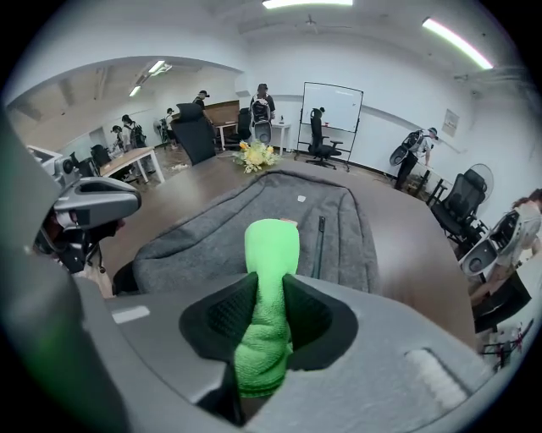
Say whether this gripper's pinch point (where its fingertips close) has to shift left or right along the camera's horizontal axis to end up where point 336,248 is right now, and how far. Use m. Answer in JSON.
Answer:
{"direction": "right", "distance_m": 0.113}

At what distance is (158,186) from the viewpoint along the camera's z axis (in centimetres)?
42.8

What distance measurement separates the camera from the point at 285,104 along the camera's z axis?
2.549 m

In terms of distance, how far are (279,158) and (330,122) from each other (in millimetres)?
2581

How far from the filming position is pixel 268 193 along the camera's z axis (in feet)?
1.119

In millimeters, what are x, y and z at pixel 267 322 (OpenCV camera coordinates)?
(-3, 89, 83)

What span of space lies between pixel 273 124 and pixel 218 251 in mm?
3272

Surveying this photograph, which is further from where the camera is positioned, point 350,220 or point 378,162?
point 378,162

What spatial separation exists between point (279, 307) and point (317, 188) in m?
0.318

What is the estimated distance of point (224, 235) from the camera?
21.1 centimetres

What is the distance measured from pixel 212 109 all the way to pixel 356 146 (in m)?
4.242

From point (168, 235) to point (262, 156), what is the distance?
482 millimetres

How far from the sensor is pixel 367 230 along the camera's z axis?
210 mm

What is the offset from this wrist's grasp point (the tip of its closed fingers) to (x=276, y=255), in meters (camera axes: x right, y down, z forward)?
(0.012, -0.014, 0.002)

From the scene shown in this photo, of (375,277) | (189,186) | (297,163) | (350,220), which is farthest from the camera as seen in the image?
(297,163)

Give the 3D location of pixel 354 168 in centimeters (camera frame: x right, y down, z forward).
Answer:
(192.8, -98.8, 258.8)

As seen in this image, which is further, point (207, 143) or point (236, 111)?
point (236, 111)

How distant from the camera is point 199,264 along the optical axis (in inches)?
6.08

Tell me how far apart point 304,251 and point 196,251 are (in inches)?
6.40

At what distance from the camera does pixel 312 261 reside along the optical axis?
0.173 meters

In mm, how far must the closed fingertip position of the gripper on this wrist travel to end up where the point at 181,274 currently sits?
115

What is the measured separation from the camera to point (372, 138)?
216.1 centimetres

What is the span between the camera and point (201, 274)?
0.143 meters

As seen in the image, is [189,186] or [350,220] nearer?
[350,220]

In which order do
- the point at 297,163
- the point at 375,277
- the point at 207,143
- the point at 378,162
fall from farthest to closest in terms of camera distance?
the point at 378,162, the point at 207,143, the point at 297,163, the point at 375,277

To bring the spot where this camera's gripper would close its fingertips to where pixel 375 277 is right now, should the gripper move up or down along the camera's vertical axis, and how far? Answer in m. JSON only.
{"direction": "down", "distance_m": 0.040}

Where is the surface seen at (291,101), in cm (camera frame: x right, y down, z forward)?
(48.4, -260.5, 245.1)
